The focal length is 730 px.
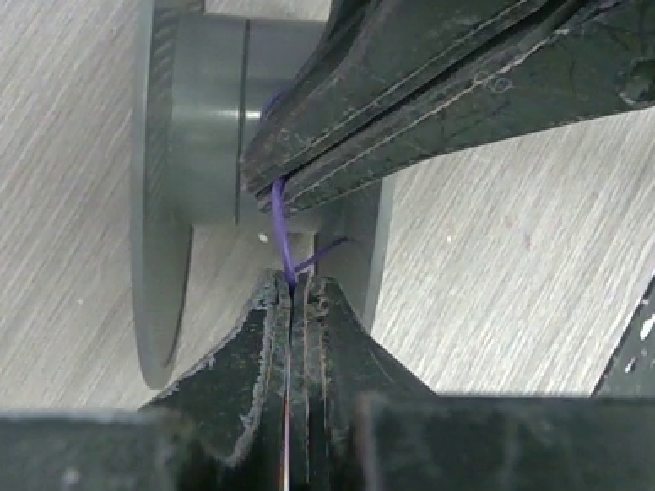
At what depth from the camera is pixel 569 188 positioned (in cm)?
39.5

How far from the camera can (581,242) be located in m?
0.395

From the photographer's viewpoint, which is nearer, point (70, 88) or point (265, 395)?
point (265, 395)

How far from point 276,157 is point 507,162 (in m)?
0.278

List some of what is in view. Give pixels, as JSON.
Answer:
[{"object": "cable", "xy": [279, 230]}]

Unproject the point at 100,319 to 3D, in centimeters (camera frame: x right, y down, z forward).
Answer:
(-11.3, 3.7, 36.5)

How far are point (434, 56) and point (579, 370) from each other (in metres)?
0.323

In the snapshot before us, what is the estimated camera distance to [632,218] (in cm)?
39.8

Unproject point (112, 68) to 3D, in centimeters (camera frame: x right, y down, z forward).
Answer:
(-11.1, -9.2, 36.9)

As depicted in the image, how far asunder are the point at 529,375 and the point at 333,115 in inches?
11.82

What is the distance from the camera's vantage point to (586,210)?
0.395 meters

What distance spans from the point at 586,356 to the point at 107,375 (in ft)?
0.814

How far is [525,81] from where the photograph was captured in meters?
0.101

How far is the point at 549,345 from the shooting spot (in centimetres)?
39.1

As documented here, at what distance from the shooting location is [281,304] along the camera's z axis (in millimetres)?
122

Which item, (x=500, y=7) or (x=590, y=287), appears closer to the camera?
(x=500, y=7)

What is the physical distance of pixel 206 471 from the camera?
0.137 ft

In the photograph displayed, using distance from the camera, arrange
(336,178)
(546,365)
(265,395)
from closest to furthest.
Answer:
(265,395) < (336,178) < (546,365)
